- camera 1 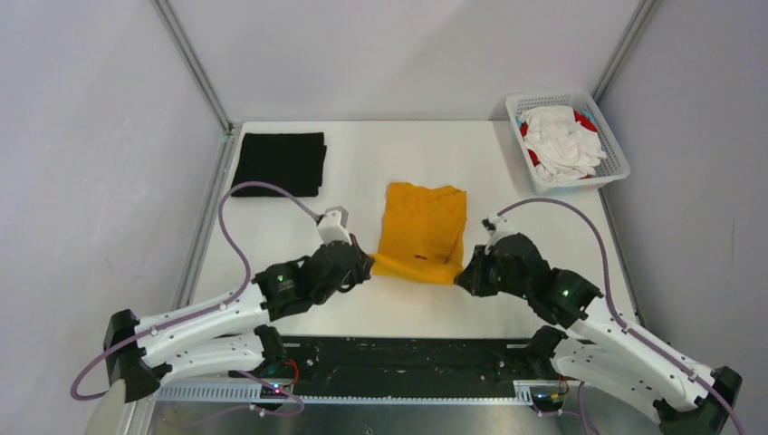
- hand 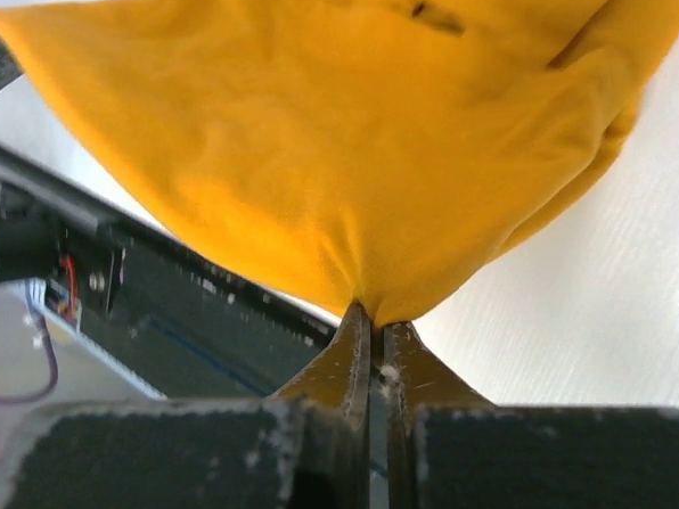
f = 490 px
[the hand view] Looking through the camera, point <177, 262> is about 413 millimeters away.
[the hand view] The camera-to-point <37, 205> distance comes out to 510 millimeters.
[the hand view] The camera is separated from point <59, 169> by 496 millimeters.
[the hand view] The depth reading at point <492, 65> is 244 millimeters.
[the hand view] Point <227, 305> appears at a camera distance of 386 millimeters.
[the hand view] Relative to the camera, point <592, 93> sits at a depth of 210 millimeters.
